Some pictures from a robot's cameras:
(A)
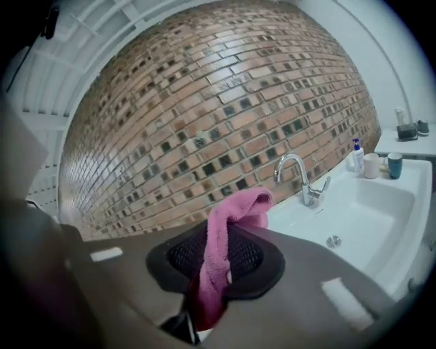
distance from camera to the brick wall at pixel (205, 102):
39 centimeters
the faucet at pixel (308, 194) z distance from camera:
34 centimeters
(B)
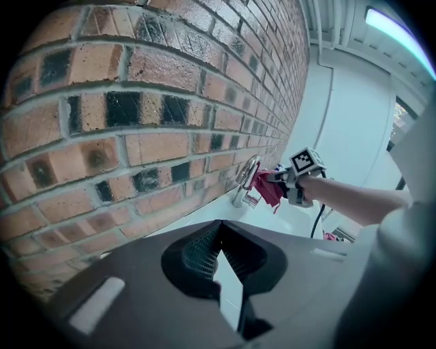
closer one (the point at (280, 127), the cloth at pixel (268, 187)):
the cloth at pixel (268, 187)
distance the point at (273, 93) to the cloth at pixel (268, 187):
39 centimeters
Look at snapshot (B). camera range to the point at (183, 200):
26 centimeters
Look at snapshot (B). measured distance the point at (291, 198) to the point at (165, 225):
37 centimeters
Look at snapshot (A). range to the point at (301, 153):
39 centimeters
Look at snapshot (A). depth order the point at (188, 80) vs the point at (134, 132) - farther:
the point at (134, 132)
